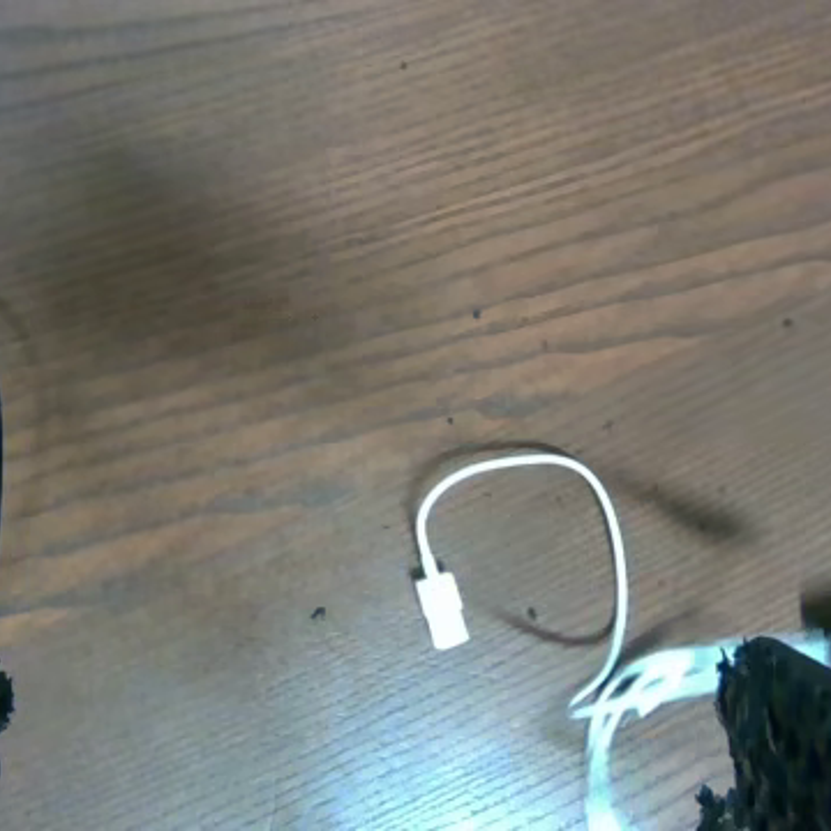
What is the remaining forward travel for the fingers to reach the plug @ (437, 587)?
15.4 cm
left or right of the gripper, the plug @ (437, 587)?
Right
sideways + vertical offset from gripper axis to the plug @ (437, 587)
2.6 cm to the right and 10.9 cm down
